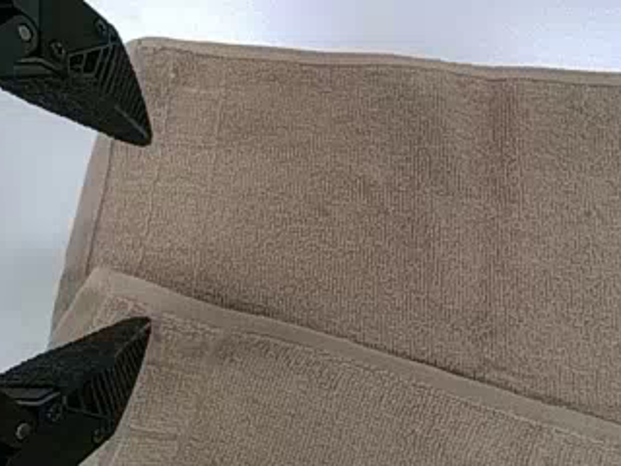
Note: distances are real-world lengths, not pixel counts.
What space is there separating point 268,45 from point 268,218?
107mm

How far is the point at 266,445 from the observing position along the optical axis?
0.19 m

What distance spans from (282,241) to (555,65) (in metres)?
0.18

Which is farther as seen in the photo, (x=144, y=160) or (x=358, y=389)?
(x=144, y=160)

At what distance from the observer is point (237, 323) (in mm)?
207

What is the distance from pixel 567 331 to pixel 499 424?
0.06 m

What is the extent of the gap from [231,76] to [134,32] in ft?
0.23

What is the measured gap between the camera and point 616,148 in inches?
8.70

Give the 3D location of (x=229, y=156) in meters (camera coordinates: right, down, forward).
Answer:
(-0.044, -0.042, 0.230)

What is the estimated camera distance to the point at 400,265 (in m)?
0.21

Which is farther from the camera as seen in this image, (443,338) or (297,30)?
(297,30)

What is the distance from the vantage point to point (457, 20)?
0.25 meters

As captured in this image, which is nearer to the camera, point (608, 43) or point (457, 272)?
point (457, 272)

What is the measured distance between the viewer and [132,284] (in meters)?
0.21

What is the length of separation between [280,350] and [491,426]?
0.10 meters

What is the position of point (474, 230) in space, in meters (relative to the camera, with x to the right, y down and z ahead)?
(0.083, -0.001, 0.213)

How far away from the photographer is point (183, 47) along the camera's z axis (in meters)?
0.25

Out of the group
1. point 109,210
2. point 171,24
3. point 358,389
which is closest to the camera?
point 358,389

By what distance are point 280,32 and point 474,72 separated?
4.54 inches

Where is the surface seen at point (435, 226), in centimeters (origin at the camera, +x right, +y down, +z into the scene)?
(6.4, -0.3, 21.4)

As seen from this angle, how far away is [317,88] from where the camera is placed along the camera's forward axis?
23.8cm

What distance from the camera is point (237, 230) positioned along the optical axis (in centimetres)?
21.9

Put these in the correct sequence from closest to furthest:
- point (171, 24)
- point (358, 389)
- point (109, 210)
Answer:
point (358, 389) < point (109, 210) < point (171, 24)
